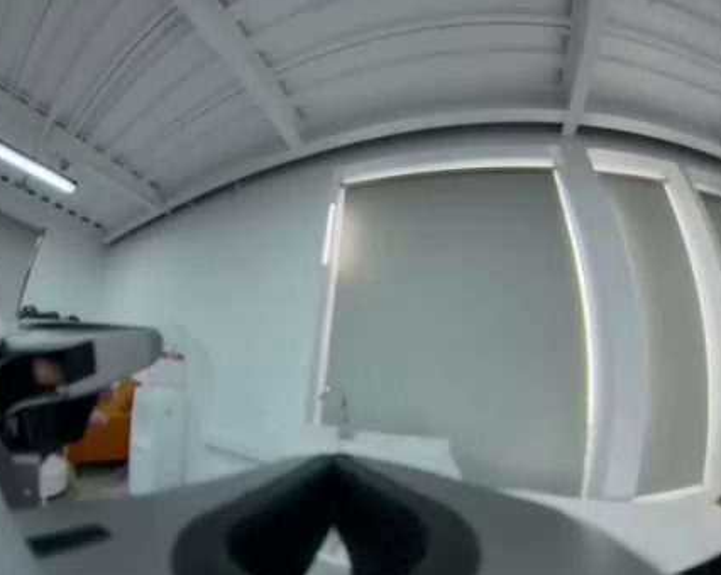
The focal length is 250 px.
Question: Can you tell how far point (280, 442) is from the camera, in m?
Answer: 0.86 m

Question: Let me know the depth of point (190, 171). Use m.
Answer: 2.17 m

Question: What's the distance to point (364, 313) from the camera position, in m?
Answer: 1.58 m

